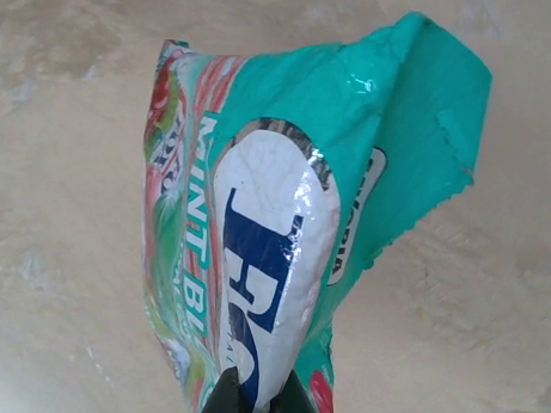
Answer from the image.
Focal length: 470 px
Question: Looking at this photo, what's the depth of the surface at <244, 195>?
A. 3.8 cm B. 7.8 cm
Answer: B

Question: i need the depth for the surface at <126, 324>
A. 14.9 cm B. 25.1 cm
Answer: B

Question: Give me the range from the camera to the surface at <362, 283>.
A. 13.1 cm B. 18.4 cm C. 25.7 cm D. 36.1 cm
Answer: C

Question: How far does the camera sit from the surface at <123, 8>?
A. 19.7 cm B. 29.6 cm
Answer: B

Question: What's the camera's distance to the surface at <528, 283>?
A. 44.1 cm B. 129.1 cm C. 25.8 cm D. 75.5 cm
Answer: C

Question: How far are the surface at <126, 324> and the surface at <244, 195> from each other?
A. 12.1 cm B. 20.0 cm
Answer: B

